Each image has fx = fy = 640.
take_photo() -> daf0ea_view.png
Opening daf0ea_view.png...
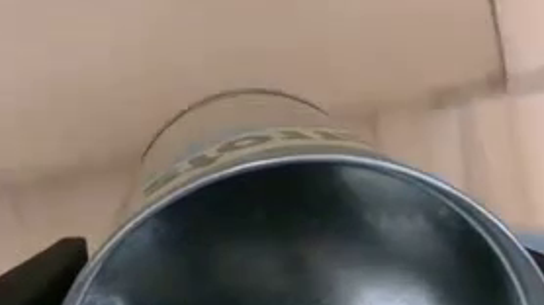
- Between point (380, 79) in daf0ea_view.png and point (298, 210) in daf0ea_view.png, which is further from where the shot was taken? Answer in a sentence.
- That would be point (380, 79) in daf0ea_view.png.
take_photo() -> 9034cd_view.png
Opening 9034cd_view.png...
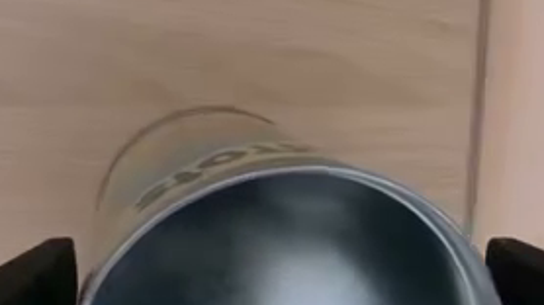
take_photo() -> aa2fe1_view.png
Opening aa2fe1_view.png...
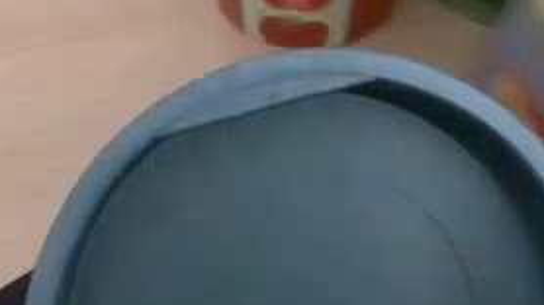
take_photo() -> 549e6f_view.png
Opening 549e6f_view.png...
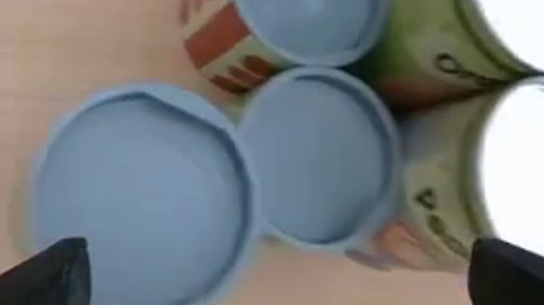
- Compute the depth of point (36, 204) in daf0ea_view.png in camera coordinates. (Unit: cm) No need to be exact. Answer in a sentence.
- I'd say 23 centimeters.
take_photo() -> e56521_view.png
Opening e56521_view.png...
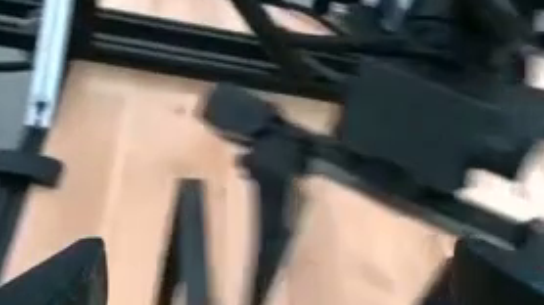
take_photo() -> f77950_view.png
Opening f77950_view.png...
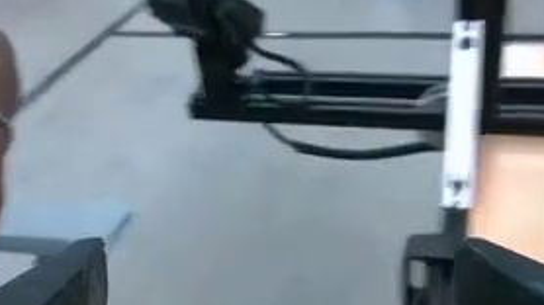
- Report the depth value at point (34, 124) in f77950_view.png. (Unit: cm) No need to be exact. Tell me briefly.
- 242 centimeters.
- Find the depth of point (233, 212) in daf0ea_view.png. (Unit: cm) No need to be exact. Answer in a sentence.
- It's roughly 10 centimeters from the lens.
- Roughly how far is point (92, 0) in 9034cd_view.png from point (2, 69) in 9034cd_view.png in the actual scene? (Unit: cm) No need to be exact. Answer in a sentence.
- I'd say 3 centimeters.
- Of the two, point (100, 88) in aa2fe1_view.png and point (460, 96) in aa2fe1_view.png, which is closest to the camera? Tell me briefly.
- Looks like point (460, 96) in aa2fe1_view.png.
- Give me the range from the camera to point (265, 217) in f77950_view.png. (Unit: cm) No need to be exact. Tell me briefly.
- About 179 centimeters.
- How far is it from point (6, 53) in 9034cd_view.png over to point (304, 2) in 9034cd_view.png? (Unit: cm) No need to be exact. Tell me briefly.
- About 9 centimeters.
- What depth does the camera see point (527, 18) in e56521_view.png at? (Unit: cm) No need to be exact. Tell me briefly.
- Depth: 22 centimeters.
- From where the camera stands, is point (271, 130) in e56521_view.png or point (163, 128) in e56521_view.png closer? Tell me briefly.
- Should be point (271, 130) in e56521_view.png.
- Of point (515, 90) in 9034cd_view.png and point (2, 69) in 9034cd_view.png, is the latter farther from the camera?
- no
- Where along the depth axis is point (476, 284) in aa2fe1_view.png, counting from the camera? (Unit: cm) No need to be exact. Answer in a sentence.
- I'd estimate 8 centimeters.
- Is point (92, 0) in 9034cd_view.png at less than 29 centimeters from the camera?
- yes
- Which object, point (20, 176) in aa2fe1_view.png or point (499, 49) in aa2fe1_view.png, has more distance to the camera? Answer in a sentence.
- That's point (20, 176) in aa2fe1_view.png.
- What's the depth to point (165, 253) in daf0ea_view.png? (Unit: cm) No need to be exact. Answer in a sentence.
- Its depth is about 10 centimeters.
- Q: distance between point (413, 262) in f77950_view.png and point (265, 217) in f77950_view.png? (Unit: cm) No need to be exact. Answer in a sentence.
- I get 133 centimeters.
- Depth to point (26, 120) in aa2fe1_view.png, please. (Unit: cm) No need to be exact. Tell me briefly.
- 18 centimeters.
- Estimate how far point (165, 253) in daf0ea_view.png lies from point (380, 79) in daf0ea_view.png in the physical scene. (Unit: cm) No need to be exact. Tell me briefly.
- Looks like 15 centimeters.
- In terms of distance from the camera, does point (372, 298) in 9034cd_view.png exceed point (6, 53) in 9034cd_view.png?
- no
